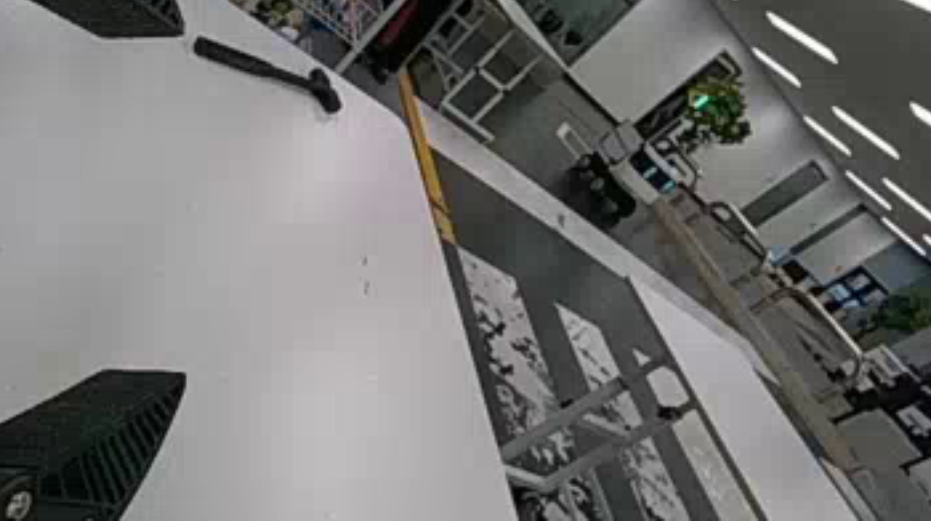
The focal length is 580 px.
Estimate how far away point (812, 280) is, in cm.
875.6
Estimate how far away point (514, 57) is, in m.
5.95
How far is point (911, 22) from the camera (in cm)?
457.3
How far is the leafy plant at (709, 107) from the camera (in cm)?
795.6
